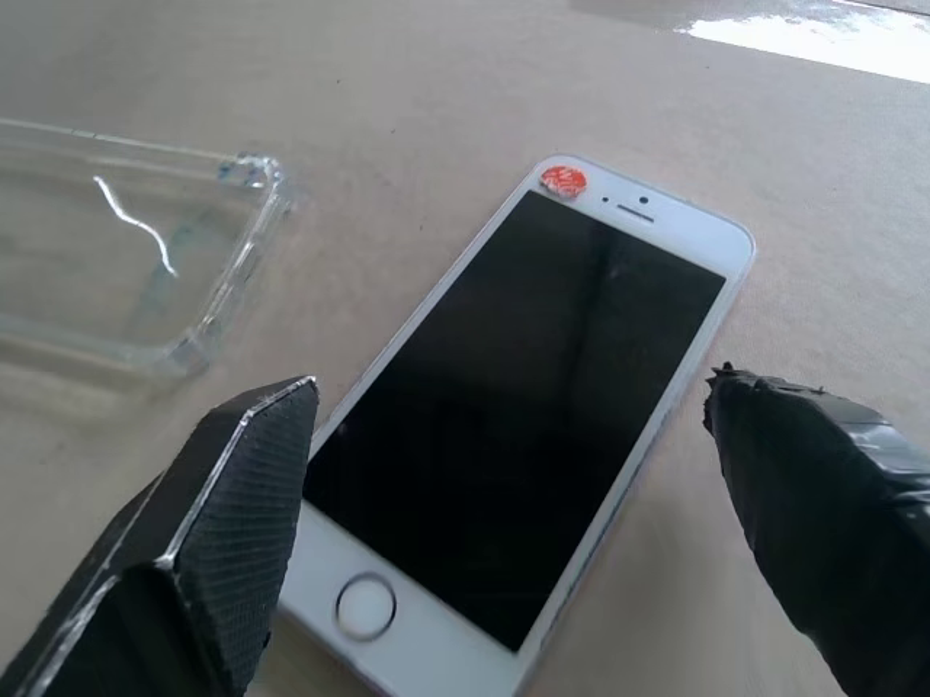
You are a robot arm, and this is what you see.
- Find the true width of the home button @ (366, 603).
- 10mm
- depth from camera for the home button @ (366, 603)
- 99mm
